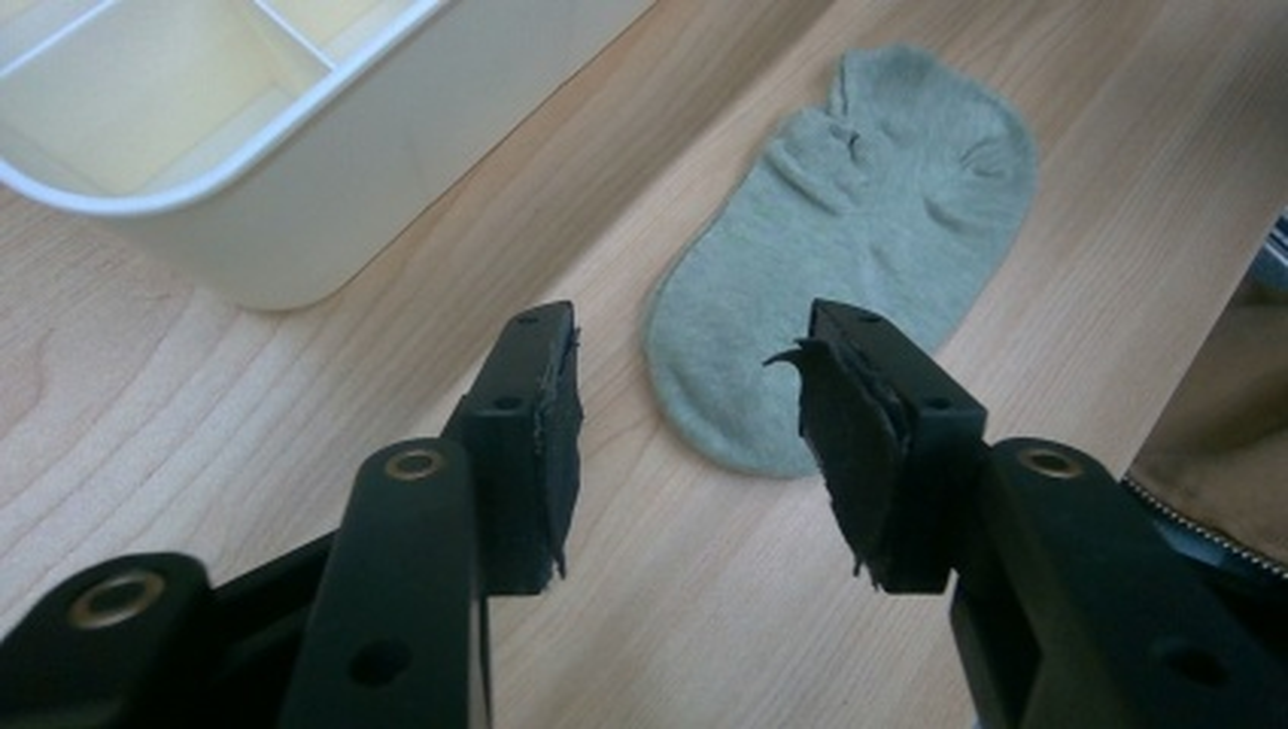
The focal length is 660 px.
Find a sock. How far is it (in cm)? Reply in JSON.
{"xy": [849, 229], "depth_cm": 21.3}
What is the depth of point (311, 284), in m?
0.165
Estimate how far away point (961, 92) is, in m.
0.225
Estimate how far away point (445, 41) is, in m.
0.134
